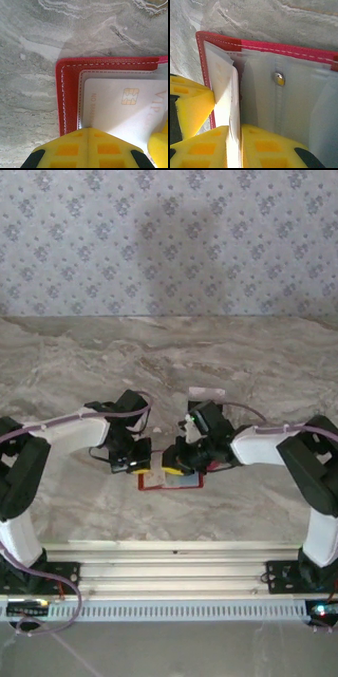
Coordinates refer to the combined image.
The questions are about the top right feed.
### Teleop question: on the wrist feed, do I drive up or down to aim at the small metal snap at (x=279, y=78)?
Up.

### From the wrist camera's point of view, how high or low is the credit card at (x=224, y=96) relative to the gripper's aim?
1.0 cm up.

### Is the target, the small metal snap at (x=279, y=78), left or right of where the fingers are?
Right.

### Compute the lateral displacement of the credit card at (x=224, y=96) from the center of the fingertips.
0.7 cm left.

